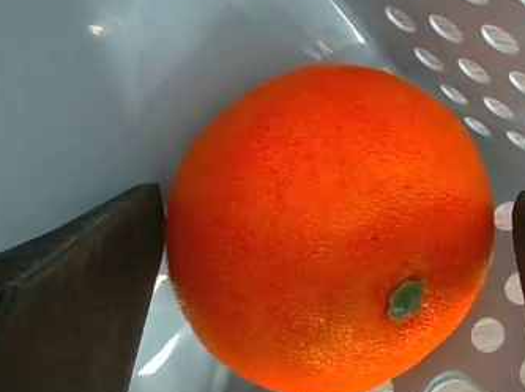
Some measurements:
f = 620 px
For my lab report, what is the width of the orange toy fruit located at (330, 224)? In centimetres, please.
Around 7.1 cm, I'd say.
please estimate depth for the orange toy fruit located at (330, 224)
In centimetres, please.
11.8 cm.
